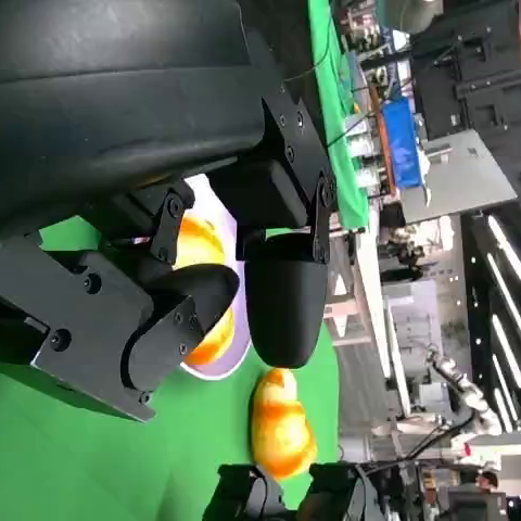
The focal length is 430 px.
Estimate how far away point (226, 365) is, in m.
0.317
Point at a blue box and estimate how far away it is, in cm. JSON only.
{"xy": [403, 142], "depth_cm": 115.6}
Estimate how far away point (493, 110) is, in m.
2.463
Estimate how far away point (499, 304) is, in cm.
472.6
